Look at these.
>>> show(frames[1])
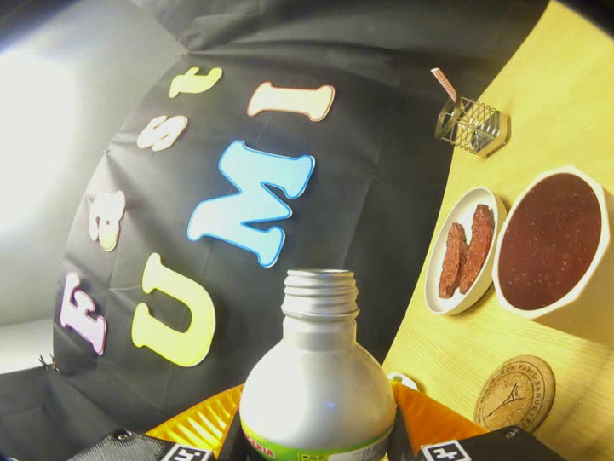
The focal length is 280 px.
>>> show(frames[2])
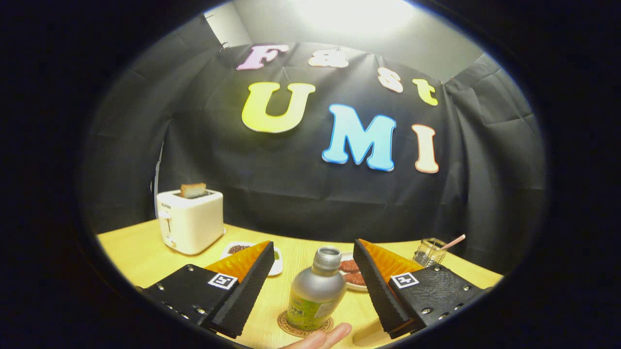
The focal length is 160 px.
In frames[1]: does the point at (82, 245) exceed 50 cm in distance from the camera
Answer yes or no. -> yes
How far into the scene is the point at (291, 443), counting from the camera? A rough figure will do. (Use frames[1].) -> approx. 7 cm
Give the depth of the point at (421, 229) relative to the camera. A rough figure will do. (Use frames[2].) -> approx. 64 cm
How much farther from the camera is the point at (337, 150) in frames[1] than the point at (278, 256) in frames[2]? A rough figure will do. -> 32 cm
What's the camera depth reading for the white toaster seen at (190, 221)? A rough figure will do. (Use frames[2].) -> approx. 27 cm
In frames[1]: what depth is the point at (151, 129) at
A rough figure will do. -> approx. 88 cm
